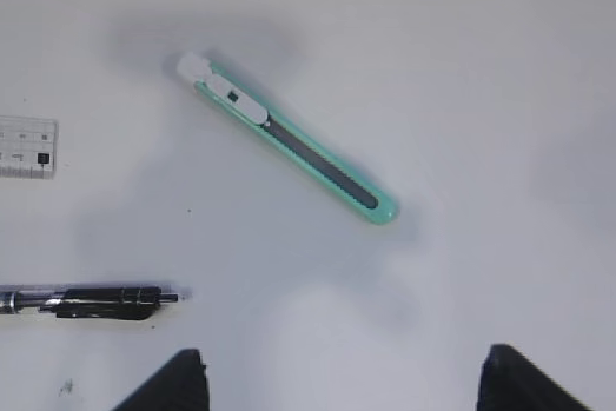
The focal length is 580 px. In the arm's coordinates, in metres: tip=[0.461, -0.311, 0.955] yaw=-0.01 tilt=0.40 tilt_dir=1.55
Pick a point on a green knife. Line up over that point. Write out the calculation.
Green knife: at (289, 138)
Where the gripper would land: (332, 284)
Gap right in the image ≈ -0.021 m
Gap up in the image ≈ 0.072 m
Image right, in the arm's axes = (cos(yaw), sin(yaw)) = (cos(-0.01), sin(-0.01)) = (1.000, -0.010)
Image up, in the arm's axes = (-sin(yaw), cos(yaw)) = (0.010, 1.000)
Move = gap right × image right + gap up × image up = -0.021 × (1.000, -0.010) + 0.072 × (0.010, 1.000) = (-0.020, 0.072) m
Target = tip + move = (0.461, -0.311) + (-0.020, 0.072) = (0.441, -0.239) m
Distance to move = √((-0.020)² + 0.072²) = 0.075 m
Lined up already (within 0.02 m)? 0.075 ≥ 0.02, so no
